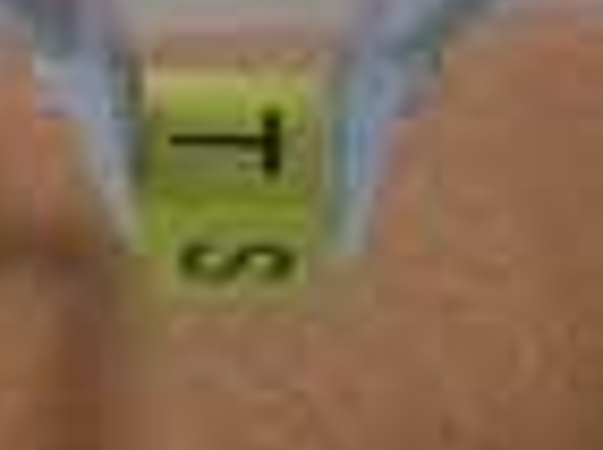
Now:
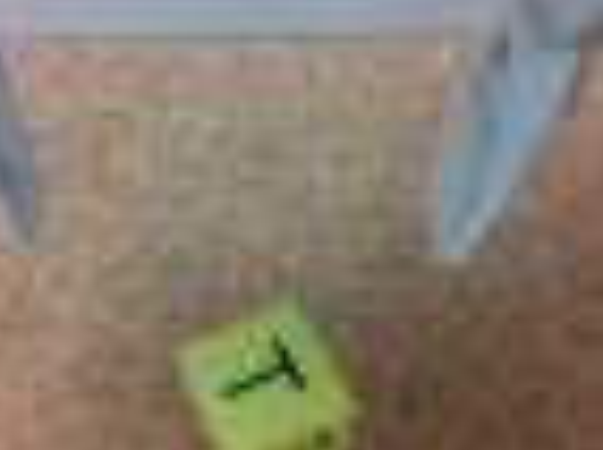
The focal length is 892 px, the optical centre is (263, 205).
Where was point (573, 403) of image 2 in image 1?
out of view
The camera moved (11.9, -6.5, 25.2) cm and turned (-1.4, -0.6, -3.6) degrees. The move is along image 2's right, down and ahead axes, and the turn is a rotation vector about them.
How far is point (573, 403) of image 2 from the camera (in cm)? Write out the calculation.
Same point in image 1: out of view, so can't triangulate
Depth by eye ≈ 25.0 cm
